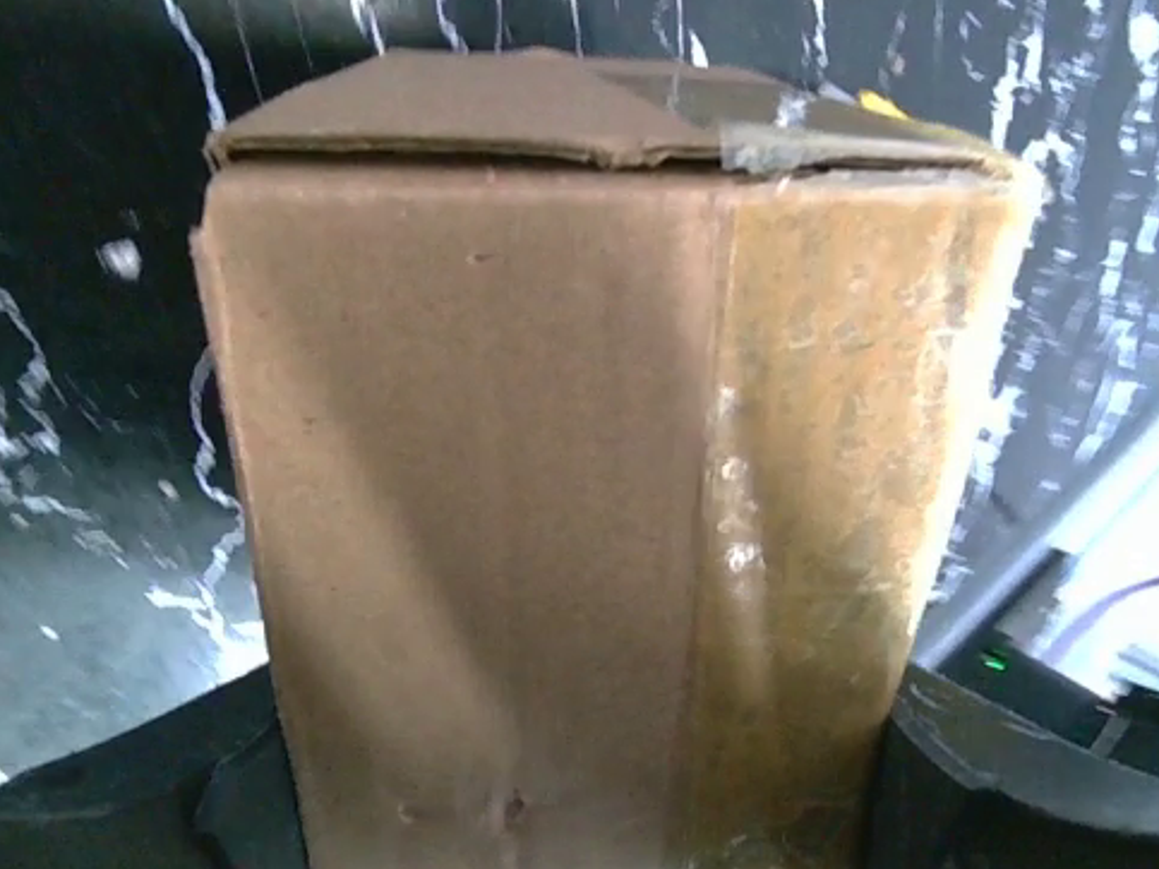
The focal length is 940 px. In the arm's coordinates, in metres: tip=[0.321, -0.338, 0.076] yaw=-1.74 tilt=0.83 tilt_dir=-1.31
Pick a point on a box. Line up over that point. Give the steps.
Box: pixel (605, 354)
Going straight down, the gripper lands at: (383, 460)
Error right in the picture ≈ -0.036 m (measured parallel to the ground, though from here the point appears right of the landing spot)
Error up in the picture ≈ 0.066 m
Picture right, in the arm's axes = (cos(yaw), sin(yaw)) = (cos(-1.74), sin(-1.74)) = (-0.168, -0.986)
Picture up, in the arm's axes = (-sin(yaw), cos(yaw)) = (0.986, -0.168)
Move = error right × picture right + error up × picture up = -0.036 × (-0.168, -0.986) + 0.066 × (0.986, -0.168) = (0.071, 0.024) m
Target = tip + move = (0.321, -0.338) + (0.071, 0.024) = (0.392, -0.314) m
Distance to move = √(0.071² + 0.024²) = 0.075 m
Lined up before moving (within 0.02 m)? 0.075 ≥ 0.02, so no
